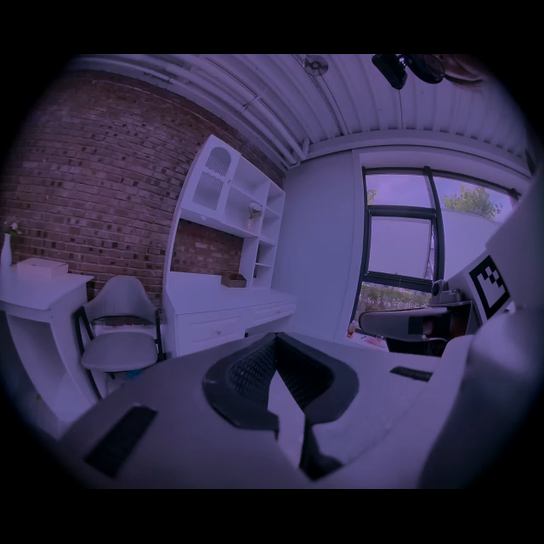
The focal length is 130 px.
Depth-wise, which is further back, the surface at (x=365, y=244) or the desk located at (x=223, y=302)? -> surface at (x=365, y=244)
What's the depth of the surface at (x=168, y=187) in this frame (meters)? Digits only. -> 0.77
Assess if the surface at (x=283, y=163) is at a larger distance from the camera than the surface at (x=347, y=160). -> yes
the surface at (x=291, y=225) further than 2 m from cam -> no
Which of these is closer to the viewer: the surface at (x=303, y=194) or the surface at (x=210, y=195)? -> surface at (x=210, y=195)
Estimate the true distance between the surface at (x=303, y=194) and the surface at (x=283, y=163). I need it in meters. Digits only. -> 0.62
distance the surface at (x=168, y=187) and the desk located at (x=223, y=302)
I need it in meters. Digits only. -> 1.03
